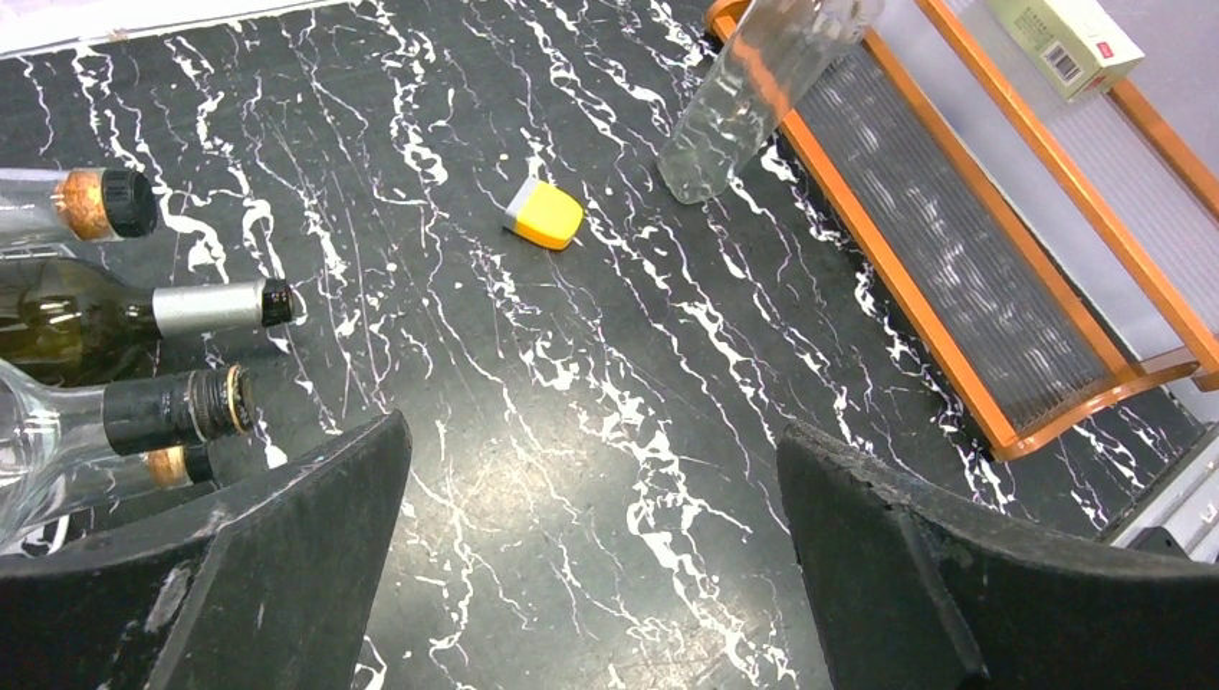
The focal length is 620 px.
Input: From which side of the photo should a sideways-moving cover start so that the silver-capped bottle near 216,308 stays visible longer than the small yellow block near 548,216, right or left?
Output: right
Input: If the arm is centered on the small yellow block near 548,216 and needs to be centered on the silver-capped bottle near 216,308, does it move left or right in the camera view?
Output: left
